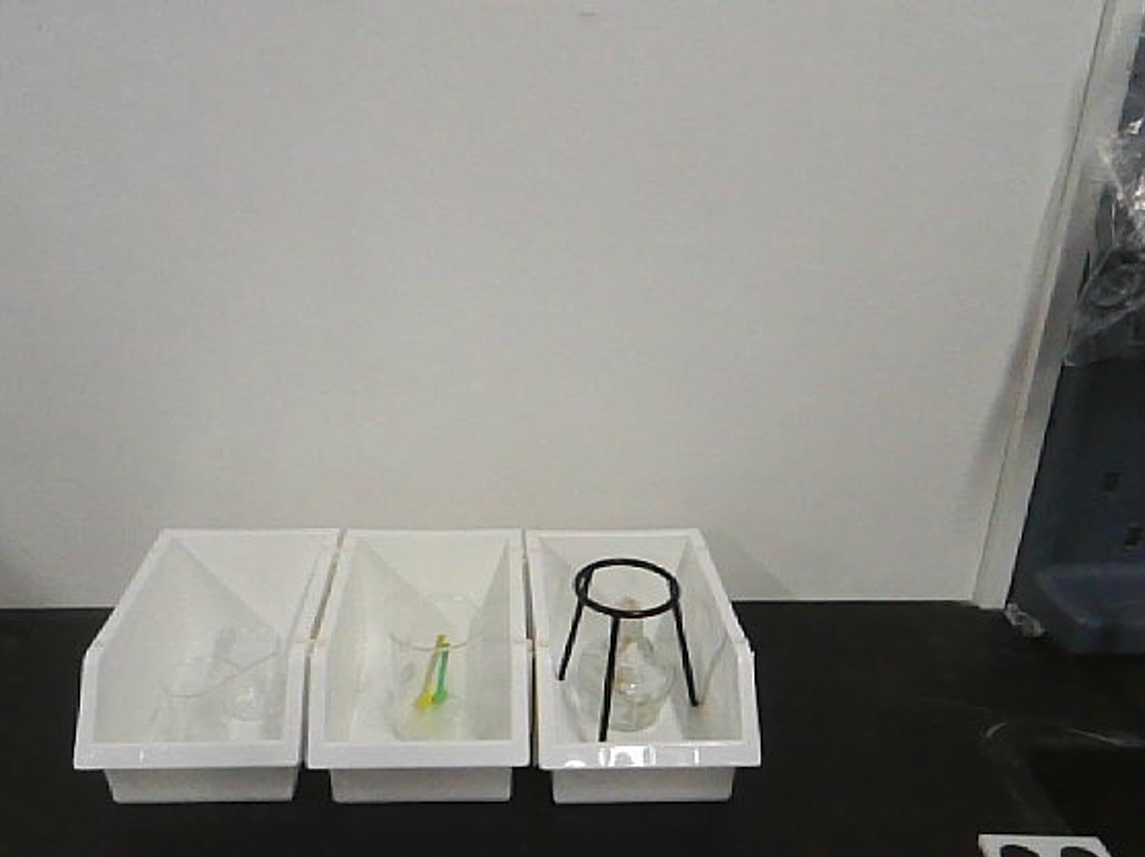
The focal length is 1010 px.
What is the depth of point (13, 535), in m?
0.953
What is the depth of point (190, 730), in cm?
81.2
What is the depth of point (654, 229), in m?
0.844
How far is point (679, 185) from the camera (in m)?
0.831
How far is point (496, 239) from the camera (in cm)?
84.7
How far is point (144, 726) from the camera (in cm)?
79.9
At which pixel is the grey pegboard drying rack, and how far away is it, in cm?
(1094, 568), 93.9 cm
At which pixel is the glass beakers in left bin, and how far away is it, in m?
(233, 685), 0.845 m
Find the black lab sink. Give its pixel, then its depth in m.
(1004, 753), 0.792 m
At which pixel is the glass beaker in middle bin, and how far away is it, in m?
(432, 685), 0.825 m
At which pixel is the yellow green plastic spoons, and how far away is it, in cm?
(436, 691), 82.1 cm
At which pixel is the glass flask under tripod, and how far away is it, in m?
(623, 691), 0.813 m
